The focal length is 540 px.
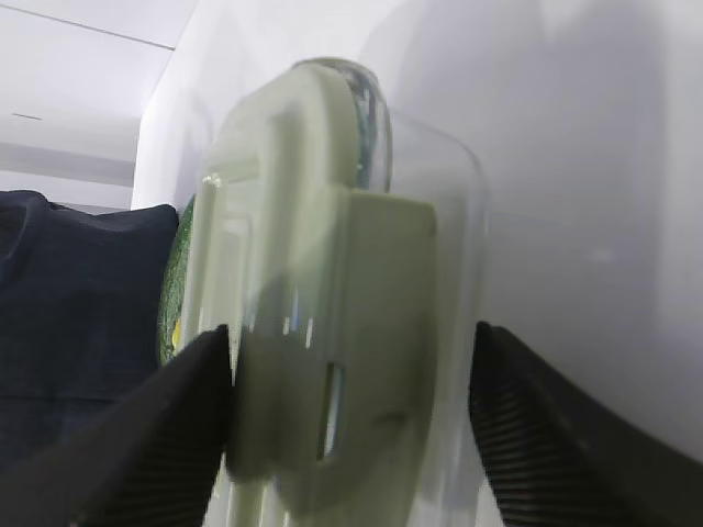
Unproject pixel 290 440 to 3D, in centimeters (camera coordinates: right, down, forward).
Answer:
(-1.2, 3.8, 10.6)

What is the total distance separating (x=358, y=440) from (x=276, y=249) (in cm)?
4.2

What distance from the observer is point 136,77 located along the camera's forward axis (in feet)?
2.534

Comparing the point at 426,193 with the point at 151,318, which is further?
the point at 151,318

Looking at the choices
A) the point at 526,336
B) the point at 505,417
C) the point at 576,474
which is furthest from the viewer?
the point at 526,336

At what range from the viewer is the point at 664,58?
0.104m

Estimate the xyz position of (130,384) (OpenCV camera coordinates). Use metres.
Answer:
(-0.156, 0.098, 0.378)

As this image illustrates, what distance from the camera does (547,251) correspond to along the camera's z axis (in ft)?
0.407

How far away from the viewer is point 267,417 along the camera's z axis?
0.110 m

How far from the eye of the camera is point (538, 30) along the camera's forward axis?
13.5cm

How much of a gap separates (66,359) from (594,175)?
1.198 feet

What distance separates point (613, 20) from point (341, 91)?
6.0 centimetres

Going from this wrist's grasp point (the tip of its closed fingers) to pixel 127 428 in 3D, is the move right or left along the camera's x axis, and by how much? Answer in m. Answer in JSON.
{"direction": "left", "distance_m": 0.031}

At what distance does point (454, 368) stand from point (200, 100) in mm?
427

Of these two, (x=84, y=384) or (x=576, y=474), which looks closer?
(x=576, y=474)

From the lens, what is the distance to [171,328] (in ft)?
1.113

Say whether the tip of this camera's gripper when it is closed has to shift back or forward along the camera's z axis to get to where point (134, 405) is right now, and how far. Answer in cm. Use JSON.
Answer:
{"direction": "back", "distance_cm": 3.7}

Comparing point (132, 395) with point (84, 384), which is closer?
point (132, 395)

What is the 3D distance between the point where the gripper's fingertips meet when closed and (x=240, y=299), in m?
0.032

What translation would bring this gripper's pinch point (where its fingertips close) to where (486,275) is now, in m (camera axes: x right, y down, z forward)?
(0.036, -0.017, 0.021)

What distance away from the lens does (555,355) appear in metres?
0.119

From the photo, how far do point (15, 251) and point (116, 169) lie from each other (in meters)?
1.041

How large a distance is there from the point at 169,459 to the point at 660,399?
0.084 metres

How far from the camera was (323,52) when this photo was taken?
0.257 meters

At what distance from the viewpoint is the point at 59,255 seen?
0.384 metres

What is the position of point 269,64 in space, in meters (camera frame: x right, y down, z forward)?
(-0.051, -0.109, 0.328)

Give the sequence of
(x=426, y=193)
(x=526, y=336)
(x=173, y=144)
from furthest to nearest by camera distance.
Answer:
1. (x=173, y=144)
2. (x=426, y=193)
3. (x=526, y=336)
